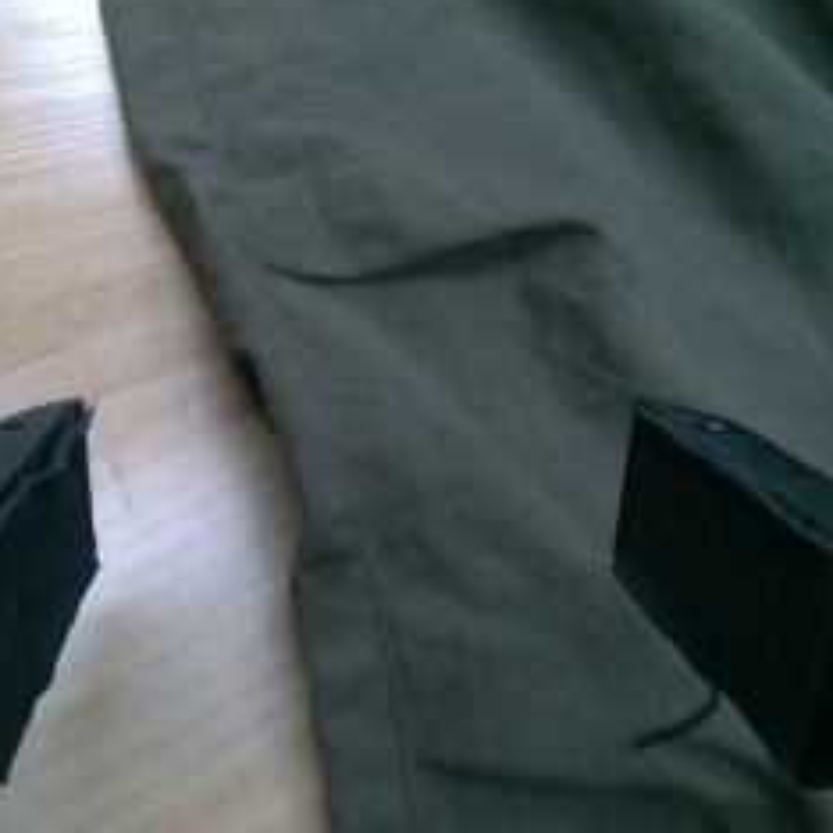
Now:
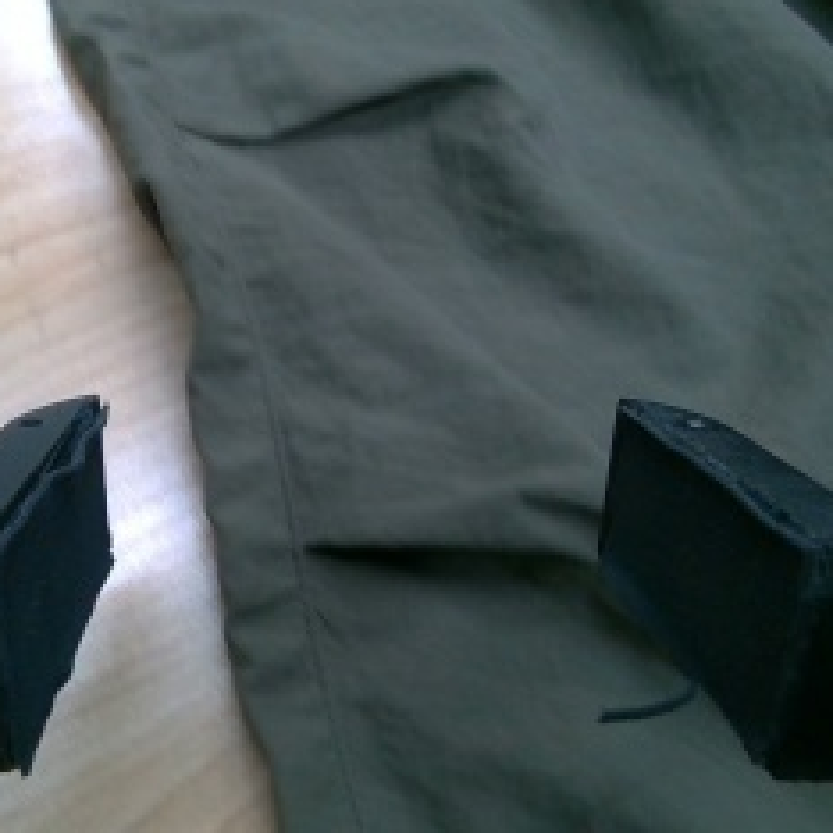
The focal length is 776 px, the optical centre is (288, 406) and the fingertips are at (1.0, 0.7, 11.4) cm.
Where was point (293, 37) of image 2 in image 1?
[384, 170]
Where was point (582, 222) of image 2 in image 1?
[679, 385]
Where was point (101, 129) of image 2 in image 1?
[181, 261]
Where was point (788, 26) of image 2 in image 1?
out of view
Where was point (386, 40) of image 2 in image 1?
[474, 174]
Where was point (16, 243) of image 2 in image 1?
[95, 391]
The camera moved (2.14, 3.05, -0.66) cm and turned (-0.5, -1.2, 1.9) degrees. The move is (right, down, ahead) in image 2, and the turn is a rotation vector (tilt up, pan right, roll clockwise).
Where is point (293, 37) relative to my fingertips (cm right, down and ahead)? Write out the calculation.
Same point in image 1: (384, 170)
Lens distortion: small
Corrected for the turn = (384, 170) rotated by (0.5, 1.2, -1.9) degrees = (393, 159)
Parallax in y = 159 - 37 = 122 px
Pixels from centre = 159 - 406 = -247 px
Depth = (focal length * move down - pixels from centre * move ahead) / parallax = (776 * 3.05 - (-247) * (-0.66)) / 122 = (2366.8 - 163.02) / 122 = 2203.78 / 122 = 18.1 cm
Right of the camera = (x - centre x) * depth / focal length = (293 - 288) * 18.1 / 776 = 0.1 cm
Down from the camera = (y - centre y) * depth / focal length = (37 - 406) * 18.1 / 776 = -8.6 cm
From the fingertips = (right, down, depth) - fingertips = (0.1, -8.6, 18.1) - (1.0, 0.7, 11.4) = (-0.9, -9.3, 6.7) cm
Between the fingers? no
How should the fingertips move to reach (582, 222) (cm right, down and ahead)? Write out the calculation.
Same point in image 1: (679, 385)
Lens distortion: small
Corrected for the turn = (679, 385) rotated by (0.5, 1.2, -1.9) degrees = (699, 365)
Parallax in y = 365 - 222 = 143 px
Pixels from centre = 365 - 406 = -41 px
Depth = (focal length * move down - pixels from centre * move ahead) / parallax = (776 * 3.05 - (-41) * (-0.66)) / 143 = (2366.8 - 27.06) / 143 = 2339.74 / 143 = 16.4 cm
Right of the camera = (x - centre x) * depth / focal length = (582 - 288) * 16.4 / 776 = 6.2 cm
Down from the camera = (y - centre y) * depth / focal length = (222 - 406) * 16.4 / 776 = -3.9 cm
From the fingertips = (right, down, depth) - fingertips = (6.2, -3.9, 16.4) - (1.0, 0.7, 11.4) = (5.2, -4.6, 5.0) cm
Between the fingers? no
